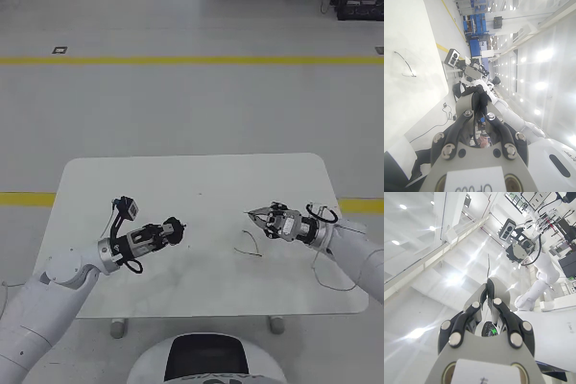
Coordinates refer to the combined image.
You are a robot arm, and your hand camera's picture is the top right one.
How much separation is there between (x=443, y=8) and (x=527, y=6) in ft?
14.425

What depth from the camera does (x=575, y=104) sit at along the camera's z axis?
3270 millimetres

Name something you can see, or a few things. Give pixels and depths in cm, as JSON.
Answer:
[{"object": "loose thin dark strip", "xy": [405, 63], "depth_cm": 31.8}]

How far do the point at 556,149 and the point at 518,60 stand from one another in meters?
6.441

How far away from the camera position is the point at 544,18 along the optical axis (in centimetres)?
411.9

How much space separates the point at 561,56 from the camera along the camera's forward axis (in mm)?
3591

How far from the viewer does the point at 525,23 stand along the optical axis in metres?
4.455

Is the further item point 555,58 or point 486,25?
point 486,25

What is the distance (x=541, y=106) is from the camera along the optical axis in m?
4.497

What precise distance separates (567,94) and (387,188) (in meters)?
5.313

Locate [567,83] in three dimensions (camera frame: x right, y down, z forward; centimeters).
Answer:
(382.0, -52.7, 344.1)

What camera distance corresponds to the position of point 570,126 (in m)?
3.465

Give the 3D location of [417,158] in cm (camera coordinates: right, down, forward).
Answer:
(-52.5, 53.0, 70.0)

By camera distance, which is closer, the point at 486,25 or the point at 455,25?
the point at 455,25

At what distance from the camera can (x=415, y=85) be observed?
351 mm

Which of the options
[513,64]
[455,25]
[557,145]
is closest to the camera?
[557,145]

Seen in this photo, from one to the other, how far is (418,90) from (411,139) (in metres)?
1.036

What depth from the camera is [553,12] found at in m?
3.837
